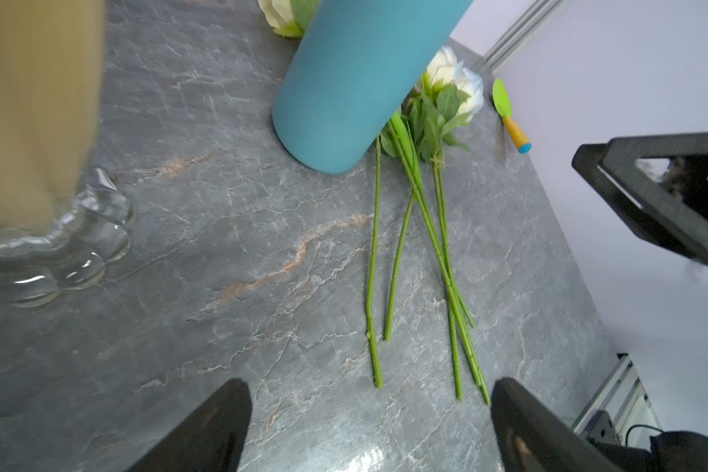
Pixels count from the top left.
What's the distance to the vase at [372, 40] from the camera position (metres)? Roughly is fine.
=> 0.18
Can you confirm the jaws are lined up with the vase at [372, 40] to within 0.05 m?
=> nope
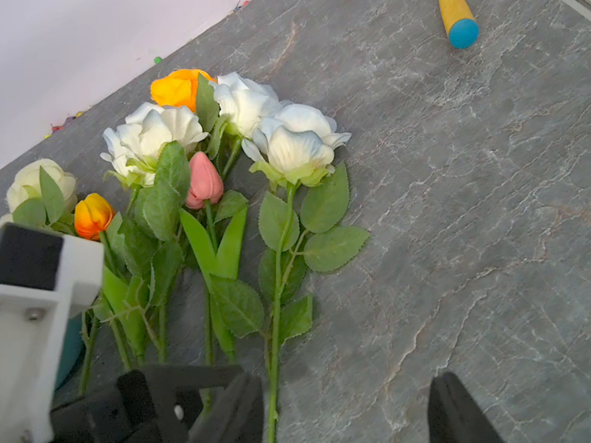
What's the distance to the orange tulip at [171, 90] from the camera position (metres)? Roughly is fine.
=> 0.40
